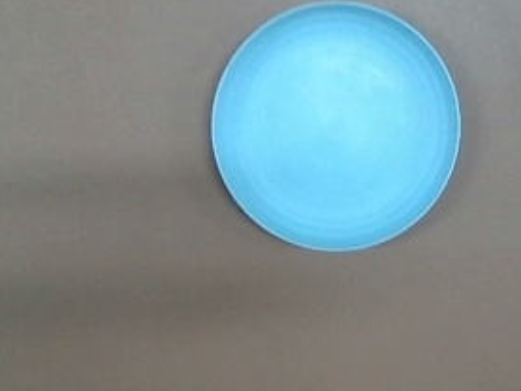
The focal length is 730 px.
Q1. Depth to the blue plate at column 337, row 109, please. Reply in plain English.
A1. The estimated depth of the blue plate at column 337, row 109 from the camera is 60 cm.

Q2. Across, is the blue plate at column 337, row 109 bigger than 10 cm?
A2. Yes

